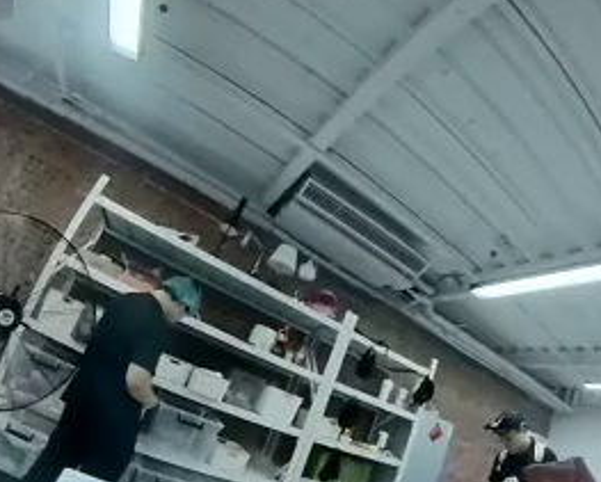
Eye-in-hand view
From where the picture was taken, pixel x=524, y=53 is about 1.41m away.
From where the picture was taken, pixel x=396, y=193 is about 2.69m away.
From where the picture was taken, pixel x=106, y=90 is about 2.98m away.
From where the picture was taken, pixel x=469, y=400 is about 3.83m away.
